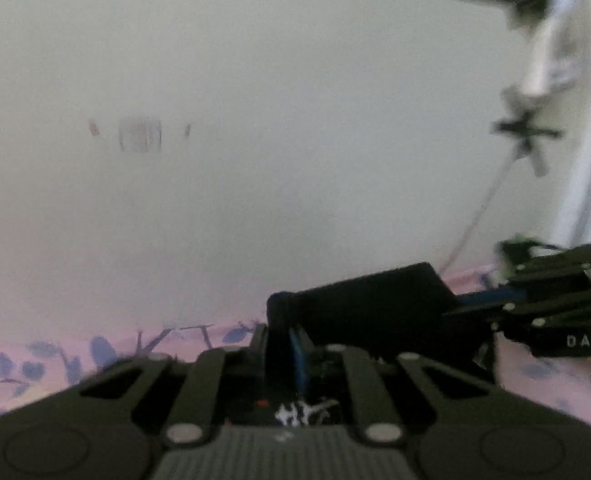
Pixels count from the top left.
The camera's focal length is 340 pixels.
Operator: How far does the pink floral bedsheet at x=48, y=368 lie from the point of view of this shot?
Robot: 23.9 cm.
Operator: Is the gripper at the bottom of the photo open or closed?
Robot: Hard to tell from this view
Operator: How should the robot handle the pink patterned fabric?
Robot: Pinch a loose fold gently and lift it slowly so it doesn't snag or drag other things along.
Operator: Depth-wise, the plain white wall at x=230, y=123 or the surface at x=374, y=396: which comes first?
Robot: The surface at x=374, y=396.
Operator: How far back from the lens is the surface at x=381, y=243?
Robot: 39.8 cm.
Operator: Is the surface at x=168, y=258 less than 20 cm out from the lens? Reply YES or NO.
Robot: NO.
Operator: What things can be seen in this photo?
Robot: Pale wall, pink floral fabric, dark object, black gripper parts, blurry items at right
